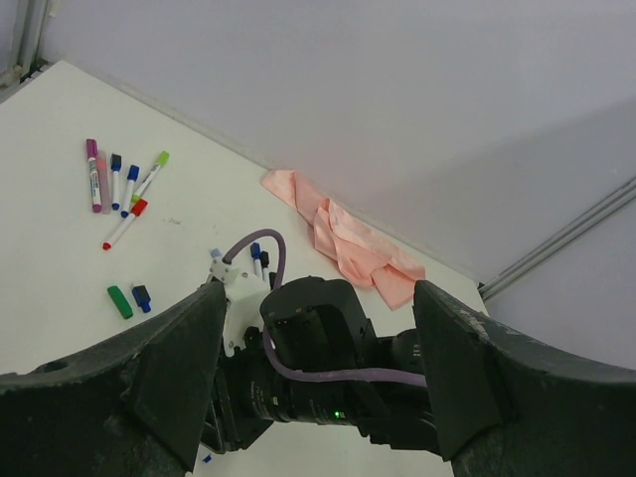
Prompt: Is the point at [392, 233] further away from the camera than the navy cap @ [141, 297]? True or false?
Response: true

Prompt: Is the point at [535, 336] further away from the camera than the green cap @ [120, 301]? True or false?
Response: true

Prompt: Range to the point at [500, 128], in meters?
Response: about 0.810 m

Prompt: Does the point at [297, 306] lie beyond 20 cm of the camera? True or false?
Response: true

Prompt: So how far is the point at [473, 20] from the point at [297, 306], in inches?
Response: about 25.4 in

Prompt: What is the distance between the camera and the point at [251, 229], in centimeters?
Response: about 68.0 cm

